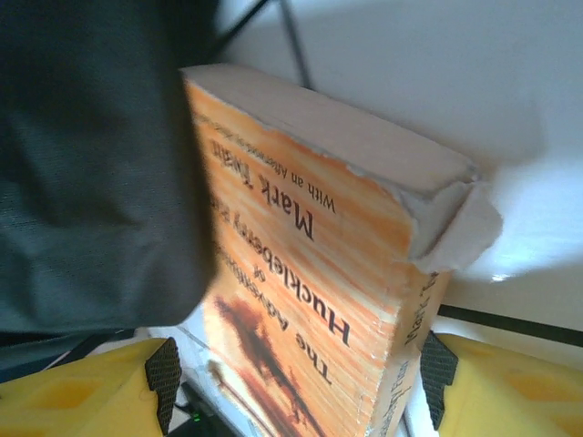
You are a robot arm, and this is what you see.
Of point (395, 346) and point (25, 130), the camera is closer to point (395, 346).
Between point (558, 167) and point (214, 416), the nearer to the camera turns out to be point (558, 167).
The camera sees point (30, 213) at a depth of 12.1cm.
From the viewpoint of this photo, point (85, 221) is 13.0cm away.
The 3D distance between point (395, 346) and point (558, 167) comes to 5.0cm.
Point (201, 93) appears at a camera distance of 11.1cm.
